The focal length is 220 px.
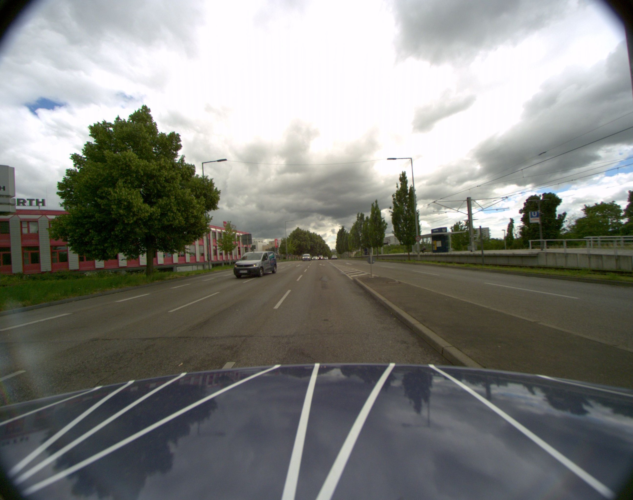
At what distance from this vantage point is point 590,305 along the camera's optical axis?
19.5 feet

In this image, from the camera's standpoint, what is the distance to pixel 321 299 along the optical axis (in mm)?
7815

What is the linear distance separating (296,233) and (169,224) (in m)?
62.4

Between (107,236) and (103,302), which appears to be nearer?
(103,302)

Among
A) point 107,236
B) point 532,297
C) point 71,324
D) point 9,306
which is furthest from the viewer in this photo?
point 107,236

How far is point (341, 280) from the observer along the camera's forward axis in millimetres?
12313

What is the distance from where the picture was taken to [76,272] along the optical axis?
86.8 ft

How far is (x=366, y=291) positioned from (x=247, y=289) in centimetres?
560

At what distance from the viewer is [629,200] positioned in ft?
97.3

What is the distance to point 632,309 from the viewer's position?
213 inches

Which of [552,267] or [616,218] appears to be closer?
[552,267]

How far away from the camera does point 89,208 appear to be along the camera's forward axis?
1440cm

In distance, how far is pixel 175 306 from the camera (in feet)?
25.0

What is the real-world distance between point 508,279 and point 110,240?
21982mm

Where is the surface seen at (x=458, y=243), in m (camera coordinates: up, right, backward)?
(1.89, 29.18, -45.89)

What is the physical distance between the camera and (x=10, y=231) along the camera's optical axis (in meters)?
25.9

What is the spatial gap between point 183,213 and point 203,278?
5067mm

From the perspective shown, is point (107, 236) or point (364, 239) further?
point (364, 239)

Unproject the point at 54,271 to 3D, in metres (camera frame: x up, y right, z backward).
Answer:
(-2.18, -30.24, -25.49)

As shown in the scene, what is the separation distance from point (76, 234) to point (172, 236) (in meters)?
4.66

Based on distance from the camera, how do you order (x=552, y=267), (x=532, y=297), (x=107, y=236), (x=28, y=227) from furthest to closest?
(x=28, y=227)
(x=552, y=267)
(x=107, y=236)
(x=532, y=297)

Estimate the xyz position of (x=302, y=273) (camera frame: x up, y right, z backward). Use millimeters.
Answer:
(-1643, -1195, -17433)

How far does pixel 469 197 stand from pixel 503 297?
23351 mm
